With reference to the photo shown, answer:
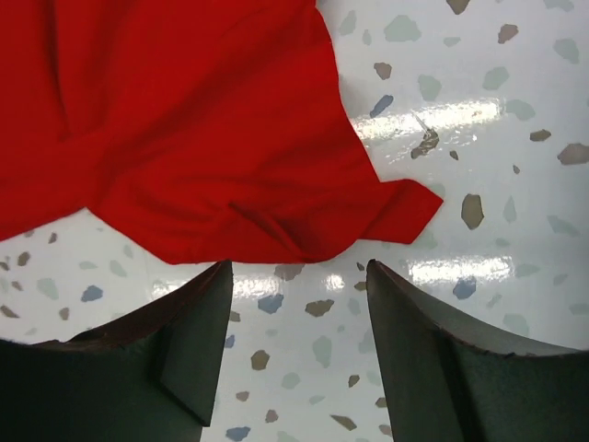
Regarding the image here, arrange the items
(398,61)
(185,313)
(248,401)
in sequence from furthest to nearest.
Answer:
(248,401) > (398,61) > (185,313)

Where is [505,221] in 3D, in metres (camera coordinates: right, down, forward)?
(0.117, -0.003, 0.206)

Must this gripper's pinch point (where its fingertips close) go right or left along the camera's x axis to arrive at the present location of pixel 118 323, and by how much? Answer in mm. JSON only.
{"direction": "left", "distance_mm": 41}

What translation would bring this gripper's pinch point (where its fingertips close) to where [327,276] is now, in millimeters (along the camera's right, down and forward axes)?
(17, 14, 80)

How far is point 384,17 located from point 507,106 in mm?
85

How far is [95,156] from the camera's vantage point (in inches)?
9.33

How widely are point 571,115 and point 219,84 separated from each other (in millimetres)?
198

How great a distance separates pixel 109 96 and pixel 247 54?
0.10 metres

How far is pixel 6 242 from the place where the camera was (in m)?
0.27

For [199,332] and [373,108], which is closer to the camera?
[199,332]

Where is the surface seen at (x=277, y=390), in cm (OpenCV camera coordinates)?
(-1.7, 11.2, 24.7)

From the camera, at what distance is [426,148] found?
208 mm

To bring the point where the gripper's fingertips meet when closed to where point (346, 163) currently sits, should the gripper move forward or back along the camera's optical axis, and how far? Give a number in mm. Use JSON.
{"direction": "forward", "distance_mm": 62}

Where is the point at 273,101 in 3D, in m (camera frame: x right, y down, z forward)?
(-0.017, -0.073, 0.213)

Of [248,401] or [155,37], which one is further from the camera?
[248,401]

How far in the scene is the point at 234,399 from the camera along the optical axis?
0.25 metres

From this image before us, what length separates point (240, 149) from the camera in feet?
0.72

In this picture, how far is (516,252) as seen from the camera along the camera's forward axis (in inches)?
8.16

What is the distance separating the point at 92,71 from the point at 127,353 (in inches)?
9.09

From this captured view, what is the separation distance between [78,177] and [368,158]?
0.630ft

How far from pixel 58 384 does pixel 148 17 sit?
0.769 feet

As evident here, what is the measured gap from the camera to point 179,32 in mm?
217

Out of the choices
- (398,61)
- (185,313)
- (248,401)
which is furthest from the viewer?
(248,401)

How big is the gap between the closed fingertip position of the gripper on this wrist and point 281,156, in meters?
0.09

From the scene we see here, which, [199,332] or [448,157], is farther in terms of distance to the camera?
[448,157]

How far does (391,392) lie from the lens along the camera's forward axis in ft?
0.37

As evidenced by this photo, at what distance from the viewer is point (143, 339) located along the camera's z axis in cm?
7.2
